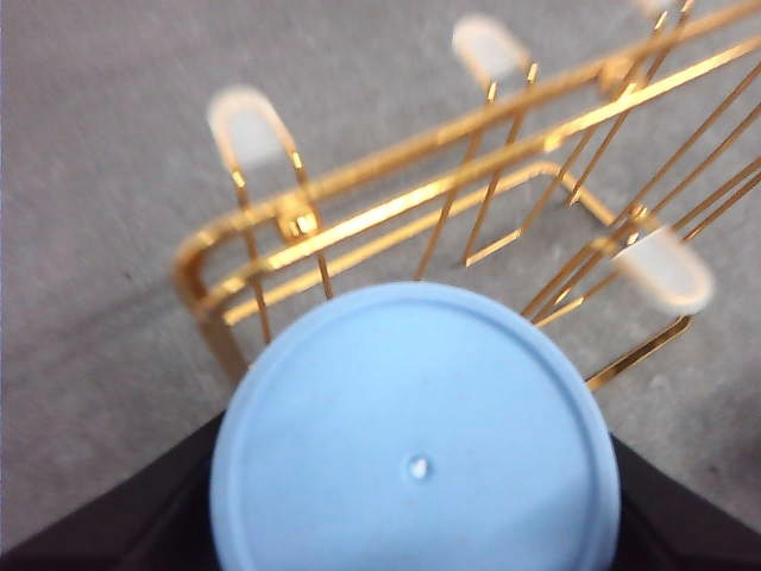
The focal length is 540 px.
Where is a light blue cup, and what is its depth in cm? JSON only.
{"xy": [410, 431], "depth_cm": 7.8}
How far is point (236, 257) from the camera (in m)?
0.296
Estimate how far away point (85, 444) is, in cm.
24.7
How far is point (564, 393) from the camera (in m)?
0.081
